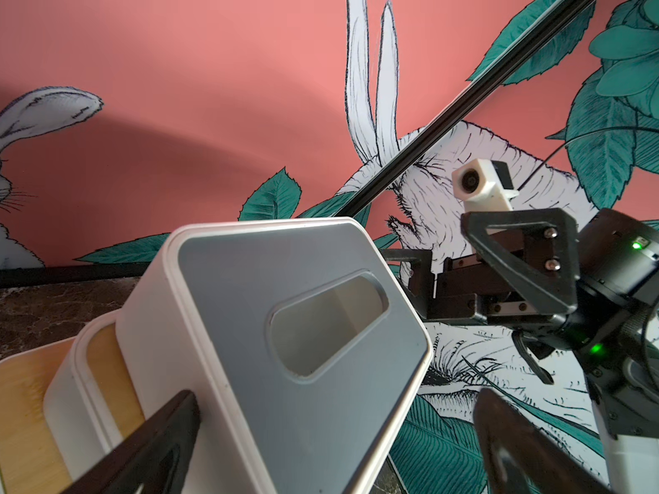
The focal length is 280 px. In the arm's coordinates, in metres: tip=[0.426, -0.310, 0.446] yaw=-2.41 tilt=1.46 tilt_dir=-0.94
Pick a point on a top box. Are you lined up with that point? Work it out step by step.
Top box: pixel (235, 278)
Spot straight below the gripper: (294, 426)
Gap right in the picture ≈ -0.042 m
Gap up in the picture ≈ 0.039 m
Picture right, in the arm's axes = (cos(yaw), sin(yaw)) = (cos(-2.41), sin(-2.41)) = (-0.744, -0.668)
Picture up, in the arm's axes = (-sin(yaw), cos(yaw)) = (0.668, -0.744)
Move = gap right × picture right + gap up × picture up = -0.042 × (-0.744, -0.668) + 0.039 × (0.668, -0.744) = (0.057, -0.001) m
New position = tip + move = (0.426, -0.310) + (0.057, -0.001) = (0.483, -0.311) m
Distance to move = √(0.057² + (-0.001)²) = 0.057 m
Lined up (within 0.02 m)? 0.057 ≥ 0.02, so no
